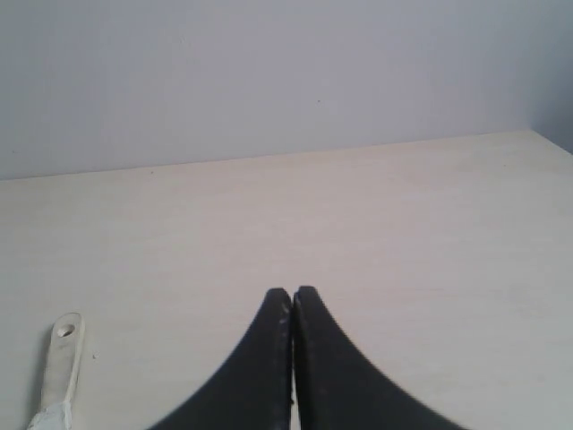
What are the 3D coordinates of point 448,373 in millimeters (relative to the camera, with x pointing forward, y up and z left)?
(330, -130, -121)

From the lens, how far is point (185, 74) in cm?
60.8

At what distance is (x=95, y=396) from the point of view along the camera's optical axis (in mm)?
331

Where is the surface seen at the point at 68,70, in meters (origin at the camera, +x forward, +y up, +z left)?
(0.593, 0.170, 0.289)

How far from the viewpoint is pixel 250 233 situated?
1.646 ft

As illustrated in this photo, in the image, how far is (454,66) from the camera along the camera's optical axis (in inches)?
24.71

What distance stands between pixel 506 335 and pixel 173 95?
0.497 metres

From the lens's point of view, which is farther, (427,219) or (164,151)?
(164,151)

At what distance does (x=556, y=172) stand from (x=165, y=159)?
547 millimetres

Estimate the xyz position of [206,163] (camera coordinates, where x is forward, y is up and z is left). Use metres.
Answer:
(0.669, 0.052, 0.119)

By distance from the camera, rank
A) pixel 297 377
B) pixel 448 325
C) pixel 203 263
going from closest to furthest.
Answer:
1. pixel 297 377
2. pixel 448 325
3. pixel 203 263

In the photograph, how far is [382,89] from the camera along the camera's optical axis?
638mm

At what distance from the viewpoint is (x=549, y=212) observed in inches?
19.81

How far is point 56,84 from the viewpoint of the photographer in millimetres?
602

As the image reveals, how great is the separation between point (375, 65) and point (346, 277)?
32.9 cm

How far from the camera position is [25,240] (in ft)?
1.688

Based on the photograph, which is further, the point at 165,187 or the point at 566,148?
the point at 566,148

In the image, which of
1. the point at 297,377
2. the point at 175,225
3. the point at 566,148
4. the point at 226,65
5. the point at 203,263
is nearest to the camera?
the point at 297,377

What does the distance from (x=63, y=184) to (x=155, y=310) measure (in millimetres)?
324

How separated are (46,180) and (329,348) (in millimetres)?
665

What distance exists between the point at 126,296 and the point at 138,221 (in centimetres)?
13.4

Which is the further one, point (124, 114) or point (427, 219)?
point (124, 114)

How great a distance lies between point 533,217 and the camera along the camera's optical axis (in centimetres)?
49.6
